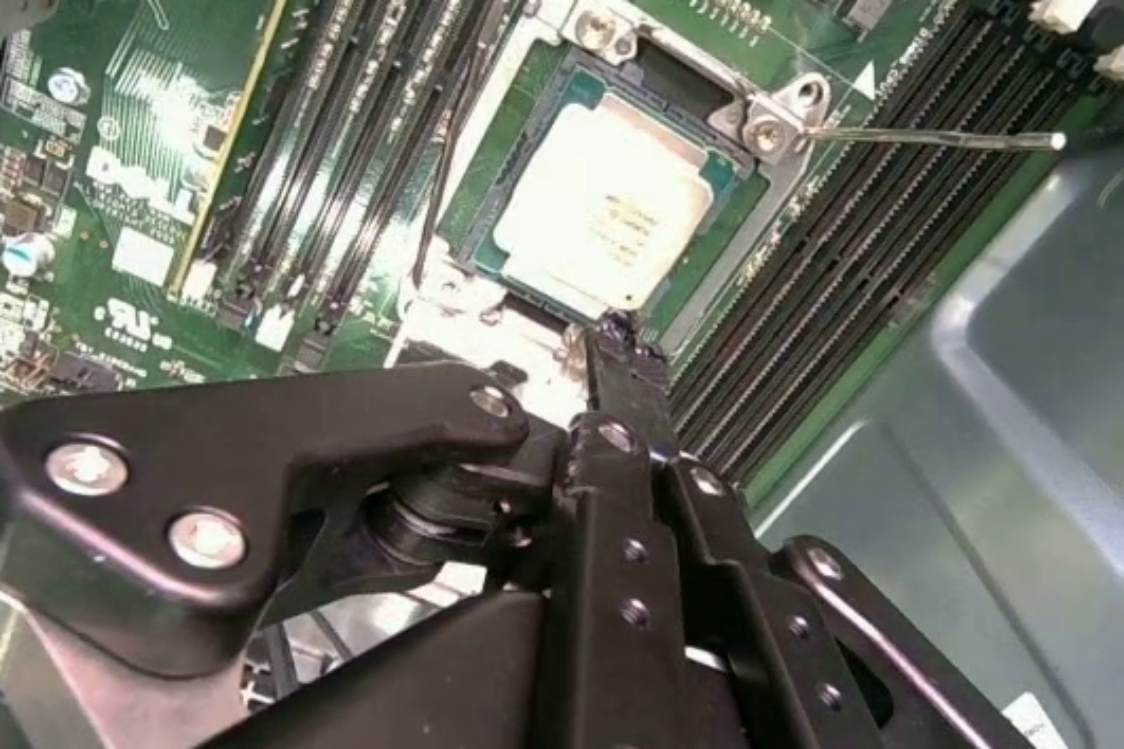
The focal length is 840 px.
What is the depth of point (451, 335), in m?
0.213
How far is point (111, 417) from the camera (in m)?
0.076
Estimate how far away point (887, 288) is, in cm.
21.6
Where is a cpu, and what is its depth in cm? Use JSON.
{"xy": [606, 208], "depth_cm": 19.9}
